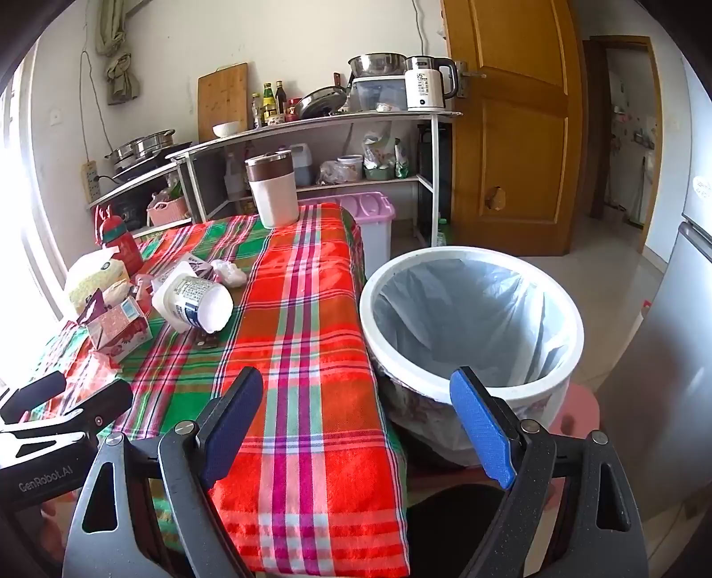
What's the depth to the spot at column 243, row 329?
26 centimetres
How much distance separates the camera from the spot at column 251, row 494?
13 centimetres
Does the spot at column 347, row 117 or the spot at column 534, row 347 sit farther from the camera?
the spot at column 347, row 117
